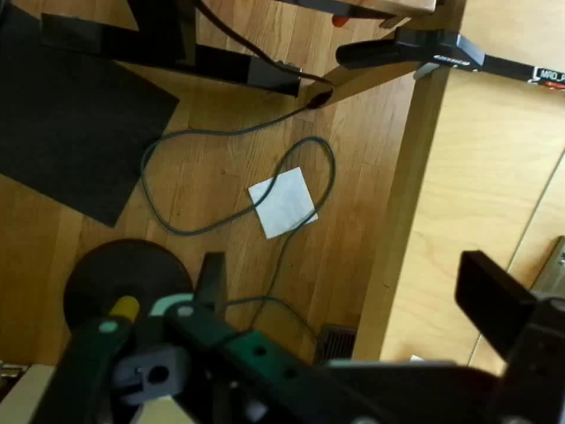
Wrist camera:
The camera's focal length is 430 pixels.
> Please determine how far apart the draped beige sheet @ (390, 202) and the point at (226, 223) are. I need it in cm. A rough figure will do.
no draped beige sheet visible
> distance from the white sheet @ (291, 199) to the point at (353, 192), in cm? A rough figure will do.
18 cm
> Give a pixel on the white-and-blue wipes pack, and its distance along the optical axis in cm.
can't see any white-and-blue wipes pack
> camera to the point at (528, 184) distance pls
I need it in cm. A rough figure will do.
38 cm
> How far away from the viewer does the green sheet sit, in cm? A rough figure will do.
green sheet not visible
